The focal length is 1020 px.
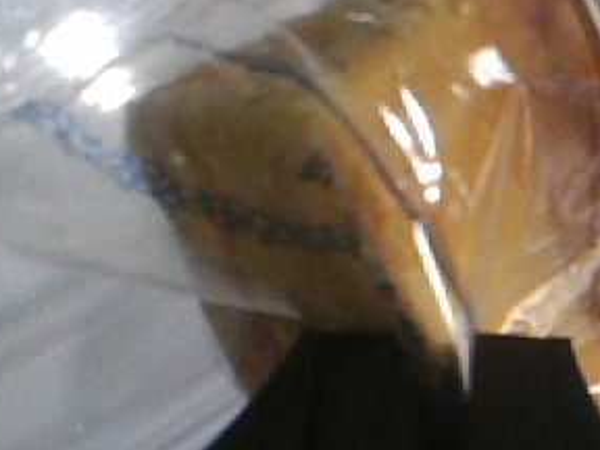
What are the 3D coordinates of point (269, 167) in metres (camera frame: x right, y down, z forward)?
(-0.003, -0.006, 0.114)

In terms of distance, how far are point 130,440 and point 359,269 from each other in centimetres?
21.8

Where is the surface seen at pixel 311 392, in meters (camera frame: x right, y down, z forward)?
(0.001, 0.016, 0.102)

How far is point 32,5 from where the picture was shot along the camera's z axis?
35.3cm

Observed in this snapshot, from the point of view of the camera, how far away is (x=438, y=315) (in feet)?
0.361

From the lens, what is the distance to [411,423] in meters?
0.098

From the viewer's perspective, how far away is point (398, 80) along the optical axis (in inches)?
5.21

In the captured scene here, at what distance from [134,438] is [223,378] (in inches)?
1.21

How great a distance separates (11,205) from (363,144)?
24.1 centimetres

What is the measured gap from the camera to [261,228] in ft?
0.387

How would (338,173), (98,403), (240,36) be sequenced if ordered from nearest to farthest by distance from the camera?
1. (338,173)
2. (240,36)
3. (98,403)

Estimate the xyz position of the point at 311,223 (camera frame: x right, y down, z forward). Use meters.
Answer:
(0.001, 0.000, 0.113)

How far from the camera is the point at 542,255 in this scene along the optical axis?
14.7cm

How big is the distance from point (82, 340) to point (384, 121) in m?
0.213

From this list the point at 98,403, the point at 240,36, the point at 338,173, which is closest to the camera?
the point at 338,173

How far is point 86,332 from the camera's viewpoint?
0.322 m

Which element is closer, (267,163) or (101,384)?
(267,163)

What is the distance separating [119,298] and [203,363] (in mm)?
32

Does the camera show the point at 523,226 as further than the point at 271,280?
Yes

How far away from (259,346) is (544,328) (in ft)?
0.147

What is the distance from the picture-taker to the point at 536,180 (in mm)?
147

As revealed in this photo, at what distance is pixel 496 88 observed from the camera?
0.143 m
